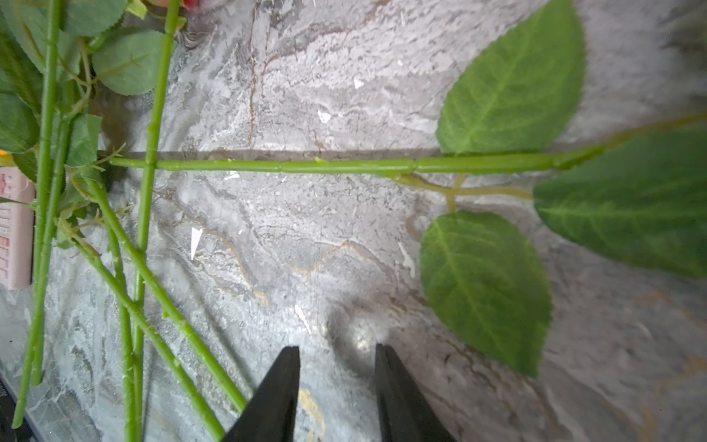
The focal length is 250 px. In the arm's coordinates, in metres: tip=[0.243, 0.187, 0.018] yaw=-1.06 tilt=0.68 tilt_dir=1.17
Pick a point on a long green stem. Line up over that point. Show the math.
Long green stem: at (283, 165)
Spot straight below the gripper: (353, 347)
Offset right in the image ~ -0.027 m
Offset up in the image ~ 0.072 m
Image right, in the arm's axes = (cos(yaw), sin(yaw)) = (cos(-1.06), sin(-1.06)) = (0.489, -0.872)
Image up, in the arm's axes = (-sin(yaw), cos(yaw)) = (0.872, 0.489)
Move = offset right * image right + offset up * image up = -0.027 * (0.489, -0.872) + 0.072 * (0.872, 0.489) = (0.050, 0.059) m
New position = tip + move = (0.243, 0.187) + (0.050, 0.059) = (0.293, 0.246) m
Length of the move = sqrt(0.050**2 + 0.059**2) = 0.077 m
Already lined up (within 0.02 m)? 0.077 >= 0.02, so no
